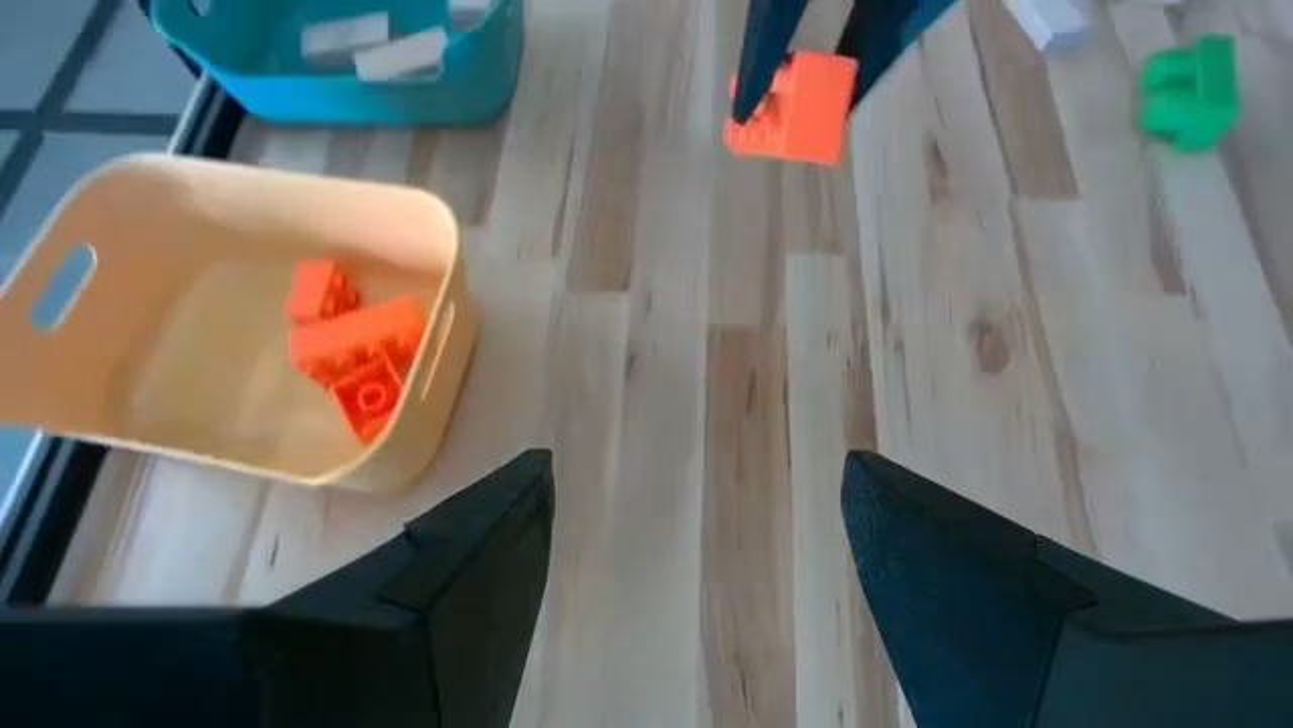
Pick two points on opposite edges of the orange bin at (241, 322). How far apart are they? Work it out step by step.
Physical size ≈ 15.4 cm
Opposite edges: (217, 464), (257, 168)
Apparent size = √((257 - 217)² + (464 - 168)²) = 299 px
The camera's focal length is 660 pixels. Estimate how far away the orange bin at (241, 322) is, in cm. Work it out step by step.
Distance from the camera = focal length · physical size / apparent size = 660 · 15.4 / 299 = 34.0 cm
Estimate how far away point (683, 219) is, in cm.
39.5
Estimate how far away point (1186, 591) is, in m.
0.299
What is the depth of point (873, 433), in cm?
33.6
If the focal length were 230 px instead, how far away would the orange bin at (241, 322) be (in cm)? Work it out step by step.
Distance from the camera = focal length · physical size / apparent size = 230 · 15.4 / 299 = 11.8 cm
